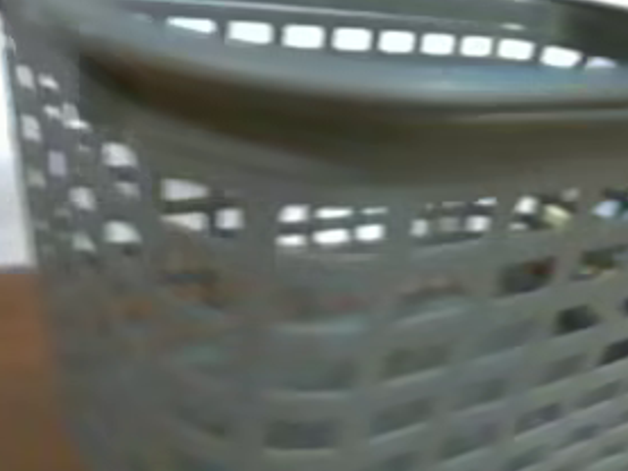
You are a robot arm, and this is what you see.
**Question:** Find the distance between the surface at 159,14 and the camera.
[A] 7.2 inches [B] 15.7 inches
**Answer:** [B] 15.7 inches

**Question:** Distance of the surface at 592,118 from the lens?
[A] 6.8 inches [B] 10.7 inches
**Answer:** [A] 6.8 inches

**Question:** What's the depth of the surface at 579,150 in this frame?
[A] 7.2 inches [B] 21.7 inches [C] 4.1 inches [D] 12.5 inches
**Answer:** [A] 7.2 inches

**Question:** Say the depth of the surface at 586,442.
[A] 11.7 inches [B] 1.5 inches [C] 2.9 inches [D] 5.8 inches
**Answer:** [A] 11.7 inches

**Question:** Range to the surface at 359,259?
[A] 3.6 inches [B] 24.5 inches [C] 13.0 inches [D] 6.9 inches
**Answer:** [D] 6.9 inches

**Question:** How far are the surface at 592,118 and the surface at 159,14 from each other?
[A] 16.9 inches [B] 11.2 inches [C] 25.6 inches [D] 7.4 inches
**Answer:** [B] 11.2 inches

